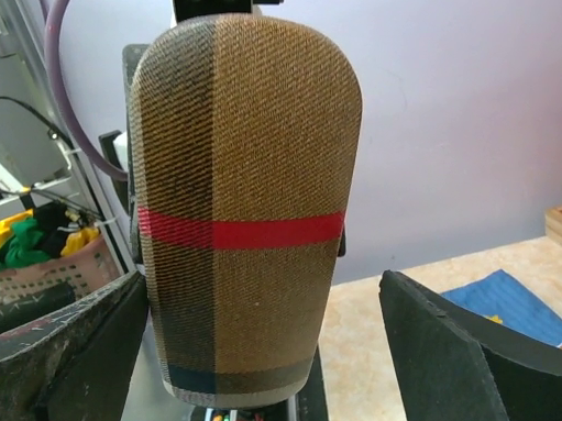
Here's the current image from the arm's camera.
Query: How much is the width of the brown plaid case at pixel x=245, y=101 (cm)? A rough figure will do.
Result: About 6 cm.
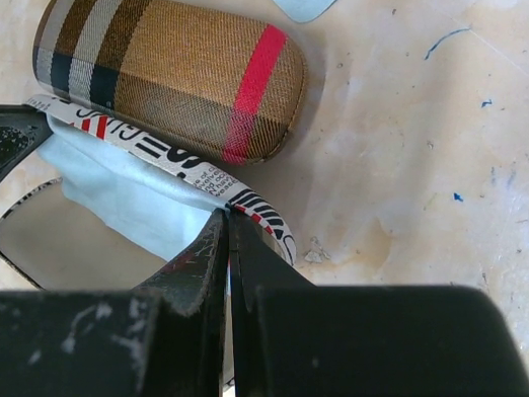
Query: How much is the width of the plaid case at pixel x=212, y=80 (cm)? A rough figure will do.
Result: About 6 cm.
